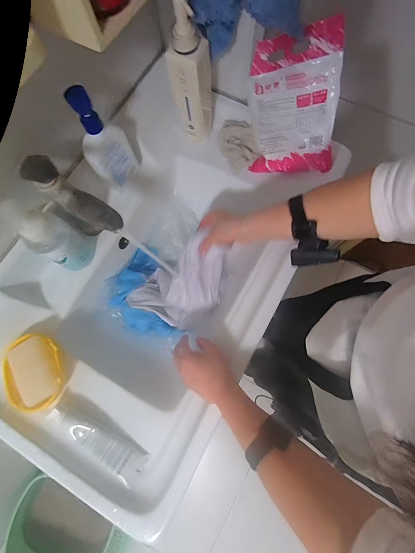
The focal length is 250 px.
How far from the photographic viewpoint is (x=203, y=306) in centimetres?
53.3

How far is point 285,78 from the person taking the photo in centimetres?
48.5

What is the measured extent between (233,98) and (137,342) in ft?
1.942

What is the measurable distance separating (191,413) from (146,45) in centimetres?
73.2

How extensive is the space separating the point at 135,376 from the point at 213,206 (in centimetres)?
42.7

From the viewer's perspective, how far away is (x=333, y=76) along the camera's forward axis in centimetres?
46.1

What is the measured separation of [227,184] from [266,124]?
14.1 centimetres

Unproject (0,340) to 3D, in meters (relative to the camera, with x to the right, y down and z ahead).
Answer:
(-0.394, 0.121, 0.484)

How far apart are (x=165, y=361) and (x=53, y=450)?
0.231 metres

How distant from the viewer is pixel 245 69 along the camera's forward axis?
0.493 metres

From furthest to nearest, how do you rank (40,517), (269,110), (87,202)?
1. (40,517)
2. (269,110)
3. (87,202)

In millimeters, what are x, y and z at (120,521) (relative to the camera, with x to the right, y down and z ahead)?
(-133, 377, 390)

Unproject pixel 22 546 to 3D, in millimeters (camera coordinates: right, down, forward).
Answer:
(-679, 990, 930)

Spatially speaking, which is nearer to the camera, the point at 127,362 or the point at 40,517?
the point at 127,362

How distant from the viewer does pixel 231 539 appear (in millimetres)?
1198

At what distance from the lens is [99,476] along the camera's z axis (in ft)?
1.352

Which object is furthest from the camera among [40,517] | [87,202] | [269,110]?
[40,517]

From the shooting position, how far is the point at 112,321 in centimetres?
56.4

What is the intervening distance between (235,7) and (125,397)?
0.666m

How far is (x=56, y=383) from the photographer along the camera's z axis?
1.393ft

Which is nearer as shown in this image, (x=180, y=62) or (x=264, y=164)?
(x=180, y=62)

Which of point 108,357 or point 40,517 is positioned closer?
point 108,357

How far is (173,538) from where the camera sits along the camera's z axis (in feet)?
3.662
